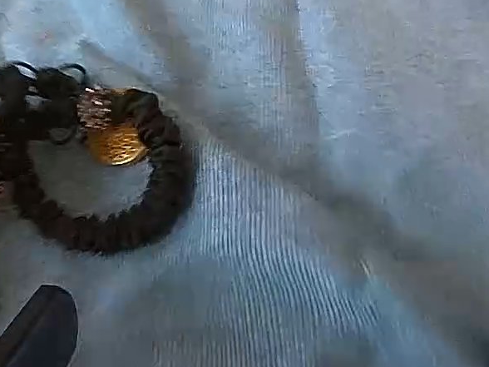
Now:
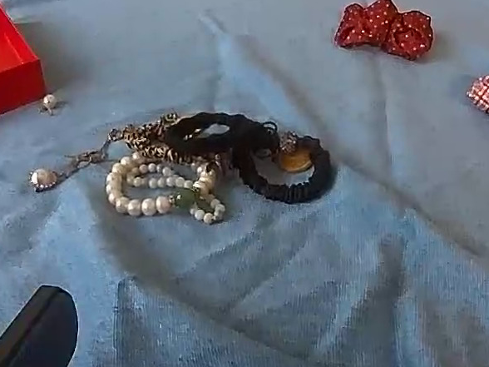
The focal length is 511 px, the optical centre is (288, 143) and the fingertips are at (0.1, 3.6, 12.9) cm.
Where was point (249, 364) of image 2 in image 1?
out of view
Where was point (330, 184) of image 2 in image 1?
[187, 199]
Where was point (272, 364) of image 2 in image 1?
out of view
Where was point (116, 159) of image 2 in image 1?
out of view
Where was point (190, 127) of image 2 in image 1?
out of view
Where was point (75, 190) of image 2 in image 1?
out of view
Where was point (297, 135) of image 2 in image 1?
[116, 87]
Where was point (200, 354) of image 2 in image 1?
out of view
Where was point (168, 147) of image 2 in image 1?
out of view
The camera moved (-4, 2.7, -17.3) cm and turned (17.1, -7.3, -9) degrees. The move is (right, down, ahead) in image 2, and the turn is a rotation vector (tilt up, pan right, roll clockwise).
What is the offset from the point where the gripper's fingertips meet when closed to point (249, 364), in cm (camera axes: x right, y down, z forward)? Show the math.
Match in image 1: out of view, so can't triangulate
Estimated depth ≈ 19.5 cm
Right of the camera ≈ -1.6 cm
Down from the camera ≈ 9.0 cm
Offset = (right, down, depth) - fingertips = (-1.6, 9.0, 19.5) - (0.1, 3.6, 12.9) = (-1.7, 5.4, 6.6) cm
Between the fingers? no
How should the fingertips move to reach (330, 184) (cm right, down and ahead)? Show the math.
Match in image 1: (187, 199)
Lens distortion: small
Corrected for the turn = (187, 199) rotated by (-17.1, 7.3, 9) degrees = (228, 348)
Parallax in y = 348 - 184 = 164 px
Pixels from centre = 348 - 143 = 205 px
Depth = (focal length * move down - pixels from centre * move ahead) / parallax = (511 * 2.7 - 205 * (-17.3)) / 164 = (1379.7 - (-3546.5)) / 164 = 4926.2 / 164 = 30.0 cm
Right of the camera = (x - centre x) * depth / focal length = (330 - 288) * 30.0 / 511 = 2.5 cm
Down from the camera = (y - centre y) * depth / focal length = (184 - 143) * 30.0 / 511 = 2.4 cm
Offset = (right, down, depth) - fingertips = (2.5, 2.4, 30.0) - (0.1, 3.6, 12.9) = (2.4, -1.2, 17.1) cm
Between the fingers? no
